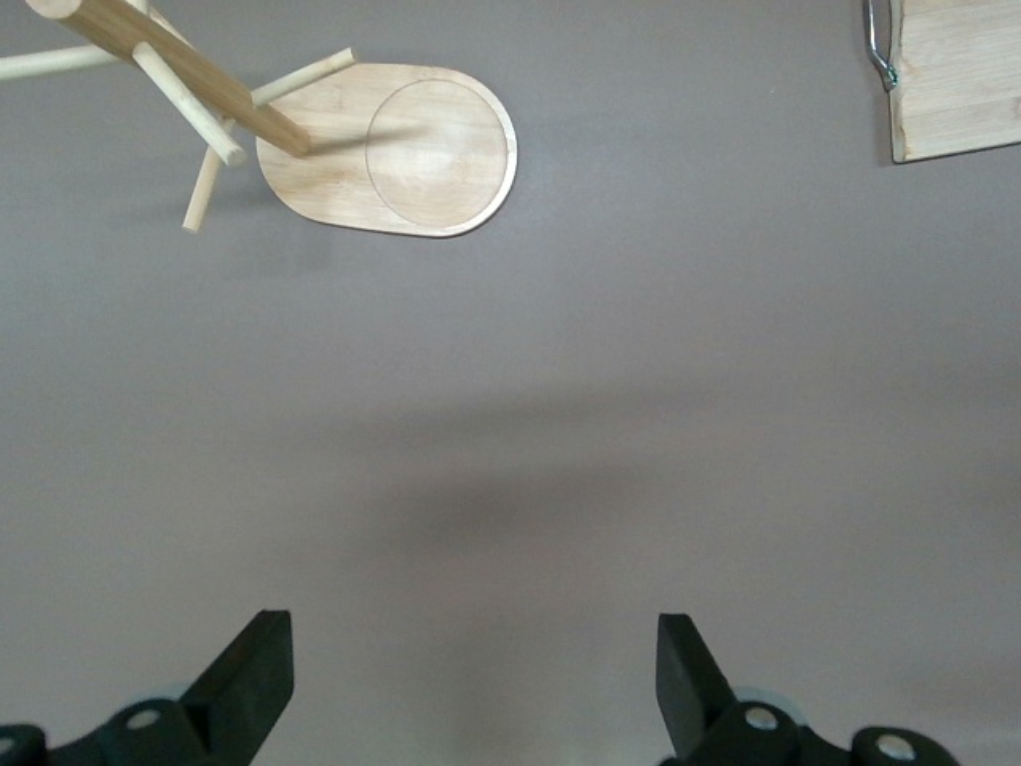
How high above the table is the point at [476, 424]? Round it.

0 centimeters

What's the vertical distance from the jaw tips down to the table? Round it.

41 centimeters

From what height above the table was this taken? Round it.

56 centimeters

